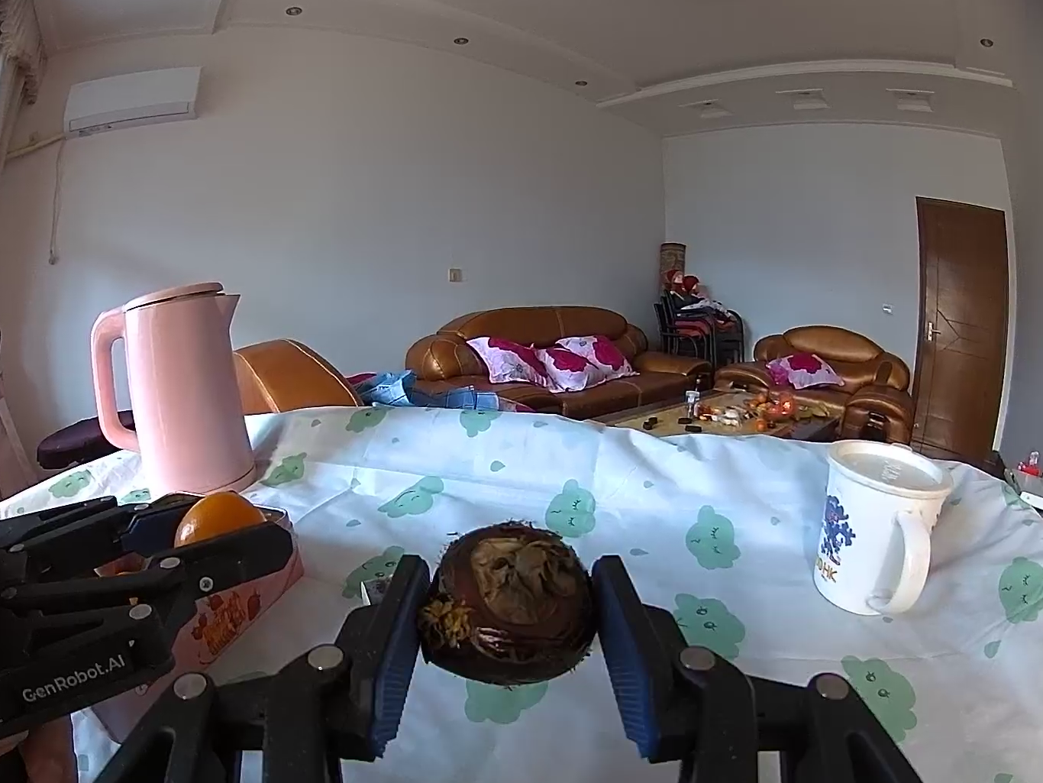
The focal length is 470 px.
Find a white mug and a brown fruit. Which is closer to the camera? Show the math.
White mug: at (885, 491), depth ≈ 20.6 cm
Brown fruit: at (508, 615), depth ≈ 10.0 cm
Comparison: 10.0 < 20.6
Closer to the camera: brown fruit
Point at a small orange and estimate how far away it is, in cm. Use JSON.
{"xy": [215, 515], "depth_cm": 14.6}
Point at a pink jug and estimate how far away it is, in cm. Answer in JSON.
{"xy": [189, 435], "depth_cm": 40.6}
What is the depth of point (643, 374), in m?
3.231
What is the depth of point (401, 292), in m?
2.763
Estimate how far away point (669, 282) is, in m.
4.059
